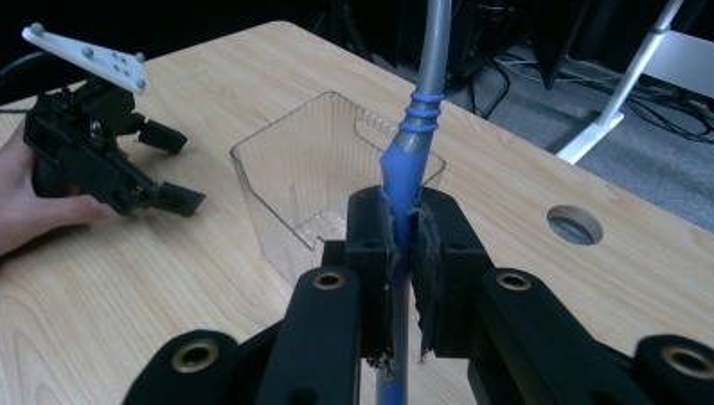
How far away from the viewer does the surface at (666, 161) sit?
Options: 0.67 meters | 0.16 meters | 0.32 meters | 1.38 meters
=> 1.38 meters
How far away from the viewer does the surface at (684, 148) sit?
Options: 1.44 meters | 2.85 meters
=> 1.44 meters
How far away from the viewer does the surface at (385, 72) sit?
Options: 0.55 meters | 0.26 meters | 1.18 meters
=> 0.55 meters
